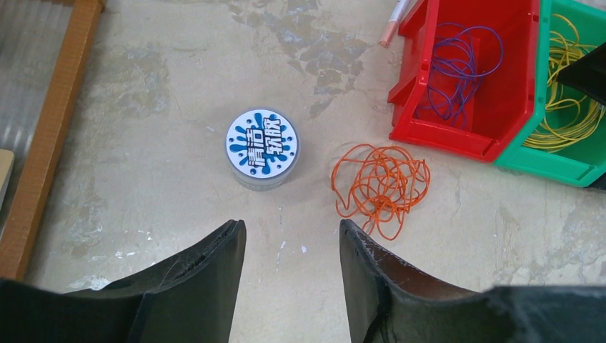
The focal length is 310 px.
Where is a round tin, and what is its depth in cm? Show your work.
Location: (261, 139)
Edges: (229, 160), (297, 137)
Size in the image = √((297 − 229)² + (160 − 137)²) = 72 px
Actual size ≈ 5.9 cm
Depth = focal length × actual size ÷ size in the image = 310 × 5.9 ÷ 72 = 25.4 cm
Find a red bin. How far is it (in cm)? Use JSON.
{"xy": [499, 107], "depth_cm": 32.5}
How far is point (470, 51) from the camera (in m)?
0.35
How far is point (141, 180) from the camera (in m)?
0.30
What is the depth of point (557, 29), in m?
0.34
